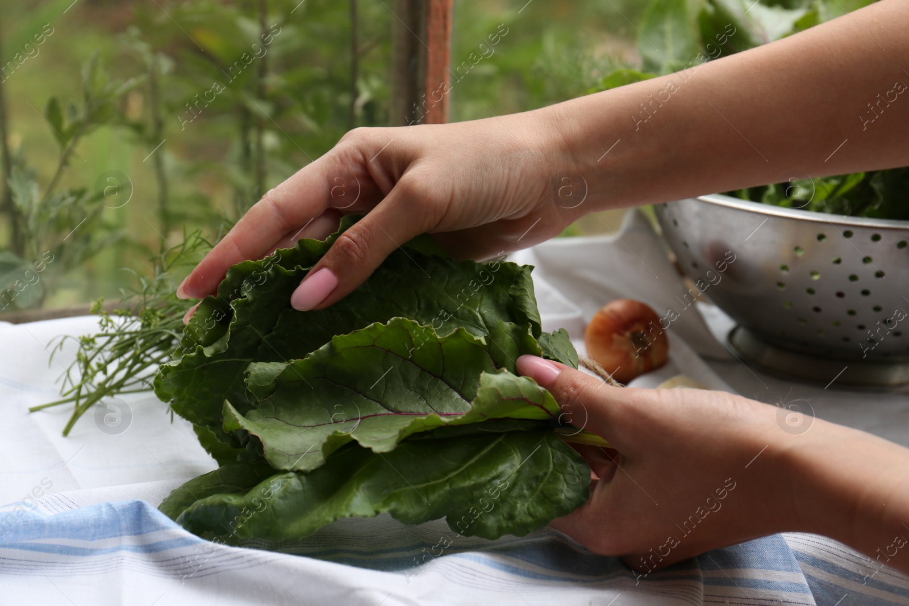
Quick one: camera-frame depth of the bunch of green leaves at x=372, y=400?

40.6cm

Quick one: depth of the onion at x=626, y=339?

56.0cm

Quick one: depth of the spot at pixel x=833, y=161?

46.6cm

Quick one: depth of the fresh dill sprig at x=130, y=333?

47.9cm

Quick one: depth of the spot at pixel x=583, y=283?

64.2cm

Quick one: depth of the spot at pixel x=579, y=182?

47.9cm

